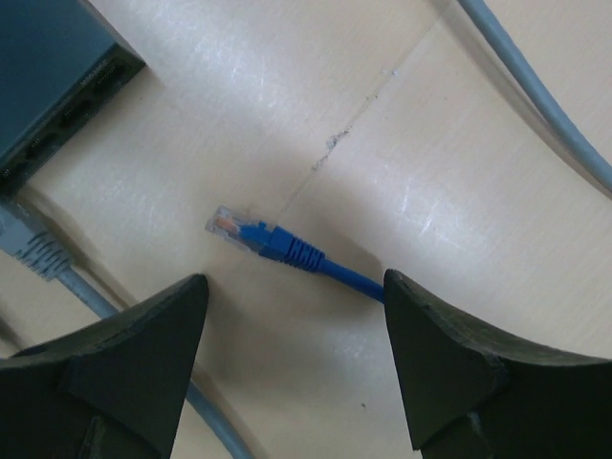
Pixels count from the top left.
- What's the straight distance from pixel column 364, row 165 over to pixel column 365, row 441, in centimeters?
= 12.1
- More than 7.3 centimeters between the camera and pixel column 271, row 111? Answer yes or no.
= yes
- how much deeper in the frame is pixel column 364, row 327 than pixel column 2, row 104
Use centimeters.
= 4.8
- please estimate depth for pixel column 364, row 165
Use centimeters.
= 14.8
- Say how far pixel column 2, row 104 is from pixel column 533, row 169. Use centimeters.
= 18.9
